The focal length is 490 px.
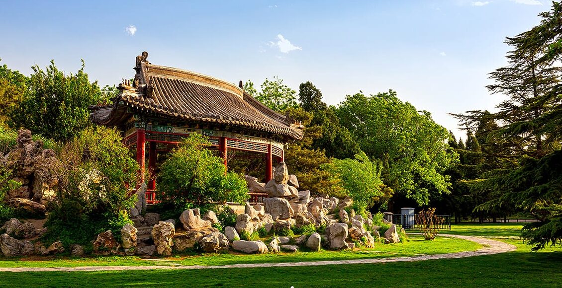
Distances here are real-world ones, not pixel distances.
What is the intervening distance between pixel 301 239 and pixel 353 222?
3197 mm

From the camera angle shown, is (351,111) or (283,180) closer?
(283,180)

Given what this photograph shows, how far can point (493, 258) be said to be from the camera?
14.4 metres

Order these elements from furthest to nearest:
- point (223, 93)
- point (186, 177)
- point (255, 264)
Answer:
1. point (223, 93)
2. point (186, 177)
3. point (255, 264)

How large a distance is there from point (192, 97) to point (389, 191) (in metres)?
17.3

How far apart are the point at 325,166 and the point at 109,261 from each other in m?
18.5

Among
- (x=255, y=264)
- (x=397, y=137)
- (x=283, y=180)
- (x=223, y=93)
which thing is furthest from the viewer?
(x=397, y=137)

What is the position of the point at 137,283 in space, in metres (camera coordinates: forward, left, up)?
(9.51, 2.81, -2.72)

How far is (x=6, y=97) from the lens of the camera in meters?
32.0

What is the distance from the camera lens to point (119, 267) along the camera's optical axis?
11.9 meters

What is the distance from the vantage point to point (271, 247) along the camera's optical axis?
49.5 feet

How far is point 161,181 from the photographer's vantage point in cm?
1645

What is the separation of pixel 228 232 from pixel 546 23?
34.8ft

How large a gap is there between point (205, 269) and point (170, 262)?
1705 millimetres

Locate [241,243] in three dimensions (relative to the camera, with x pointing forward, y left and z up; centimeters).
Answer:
(1481, 119, -301)

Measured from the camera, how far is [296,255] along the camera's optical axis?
14453 millimetres

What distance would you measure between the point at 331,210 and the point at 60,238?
1074 centimetres

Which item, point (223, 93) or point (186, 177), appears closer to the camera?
point (186, 177)

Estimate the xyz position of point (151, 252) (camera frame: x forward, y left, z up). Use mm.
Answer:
(13773, 3646, -3084)

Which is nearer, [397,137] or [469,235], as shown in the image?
[469,235]

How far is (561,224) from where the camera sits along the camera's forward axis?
38.0 ft

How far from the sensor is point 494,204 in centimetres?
1370

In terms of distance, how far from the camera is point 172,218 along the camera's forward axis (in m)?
15.7
